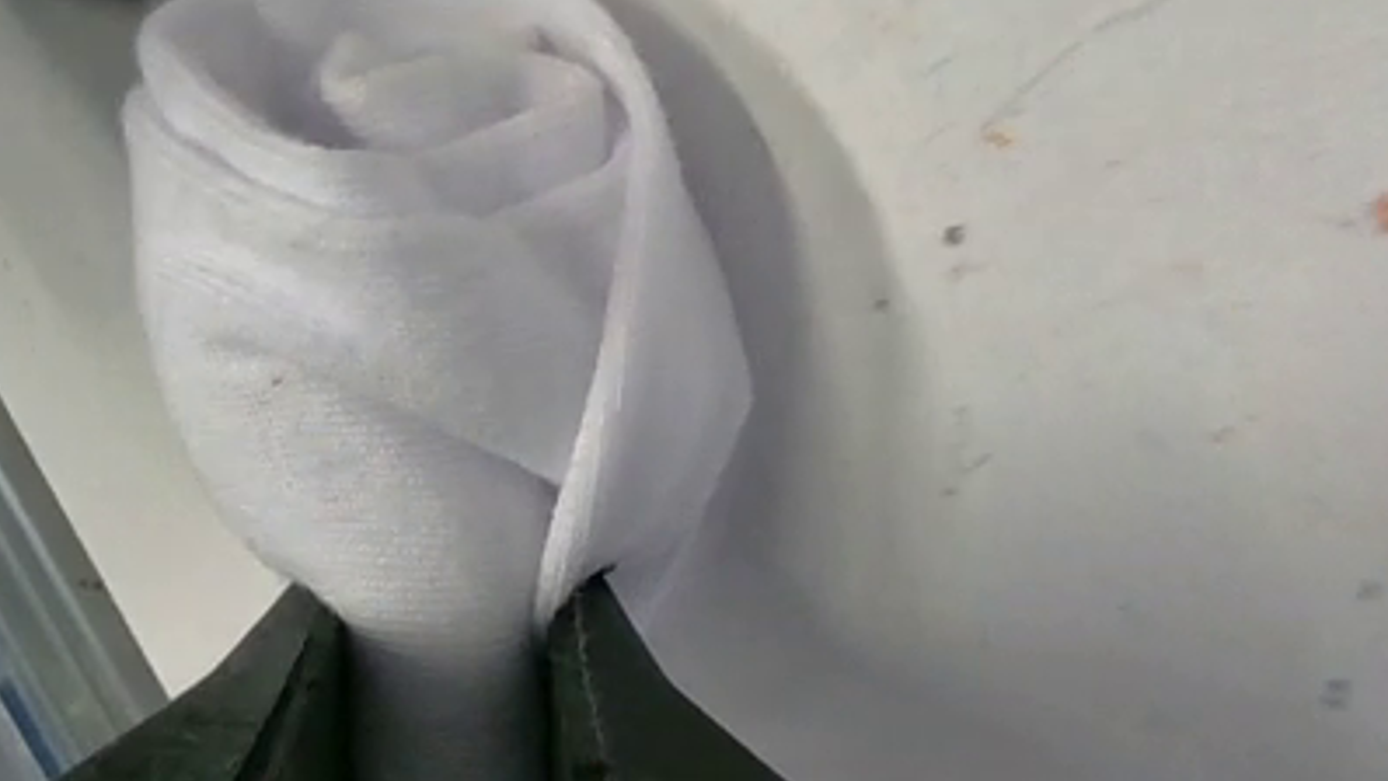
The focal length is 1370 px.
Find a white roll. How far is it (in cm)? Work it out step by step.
Position in the image: (451, 364)
Edges: (234, 525), (736, 344)
Apparent span = √((736 − 234)² + (525 − 344)²) = 534 px
True span ≈ 4.9 cm
Distance = focal length × true span / apparent span = 1370 × 4.9 / 534 = 12.6 cm
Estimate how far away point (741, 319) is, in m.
0.133
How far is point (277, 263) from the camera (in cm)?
11.4
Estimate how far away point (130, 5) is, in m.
0.181
